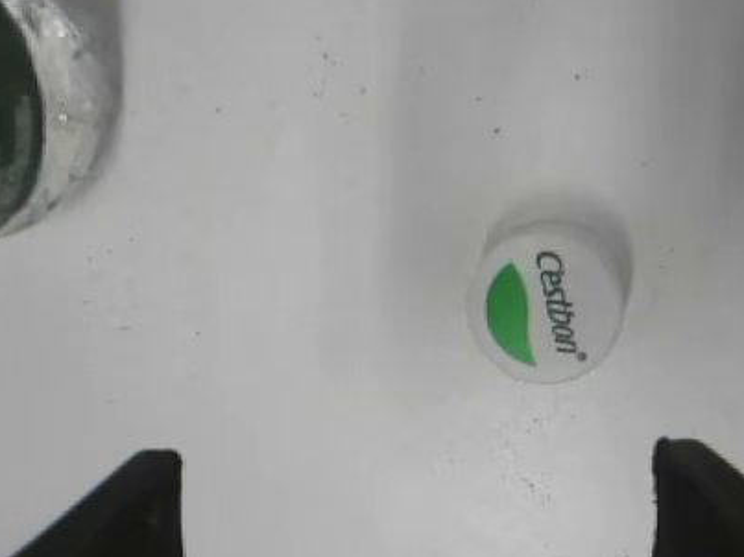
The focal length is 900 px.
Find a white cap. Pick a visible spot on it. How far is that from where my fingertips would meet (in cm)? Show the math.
Where the fingertips would meet: pixel (418, 517), depth ~ 12.1 cm
White cap: pixel (547, 297), depth ~ 17.2 cm
Ahead = object depth - fingertip depth = 17.2 - 12.1 = 5.1 cm
Right of the fingertips ~ 2.4 cm
Down from the fingertips ~ -3.1 cm
Distance = sqrt(ahead**2 + right**2 + down**2) = sqrt(5.1**2 + 2.4**2 + (-3.1)**2) = 6.4 cm
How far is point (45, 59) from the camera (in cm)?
17.5
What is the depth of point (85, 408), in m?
0.225
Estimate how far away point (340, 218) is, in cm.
19.6
